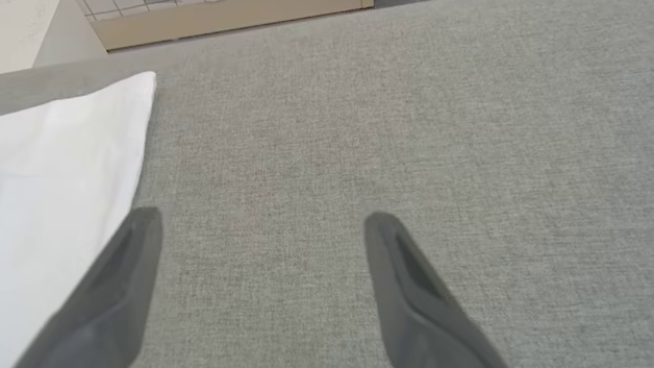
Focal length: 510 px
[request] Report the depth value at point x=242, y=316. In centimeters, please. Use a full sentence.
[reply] Point x=242, y=316 lies at roughly 18.3 centimeters from the camera.
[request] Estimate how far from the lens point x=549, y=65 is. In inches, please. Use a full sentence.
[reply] The estimated depth of point x=549, y=65 from the camera is 9.6 inches.
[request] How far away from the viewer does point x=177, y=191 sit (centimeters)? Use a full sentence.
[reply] The distance from the camera to point x=177, y=191 is 22.0 centimeters.
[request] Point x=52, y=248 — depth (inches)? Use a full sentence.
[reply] The z-distance from the camera to point x=52, y=248 is 8.2 inches.
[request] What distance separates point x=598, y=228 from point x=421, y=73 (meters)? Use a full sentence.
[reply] The Euclidean distance from point x=598, y=228 to point x=421, y=73 measures 0.101 meters.
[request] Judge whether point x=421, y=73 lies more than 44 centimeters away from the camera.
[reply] no
